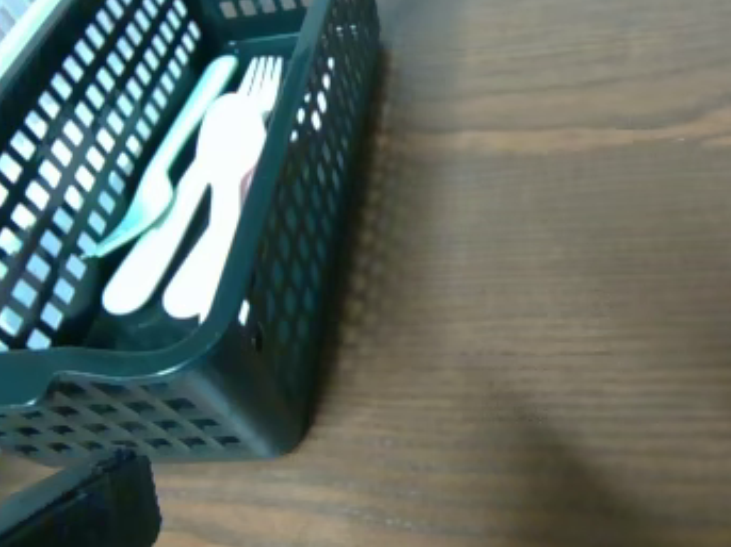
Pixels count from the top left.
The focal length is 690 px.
Input: How far back from the lens is the point at (82,452)? Tell me briefly.
Output: Depth: 24.6 cm.
Input: How far off is the point at (284,264) from whoever took this picture? Tell me briefly.
Output: About 22.7 cm from the camera.
Input: what depth is the point at (284,324) at
Tell me briefly.
Output: Estimated at 22.9 cm.
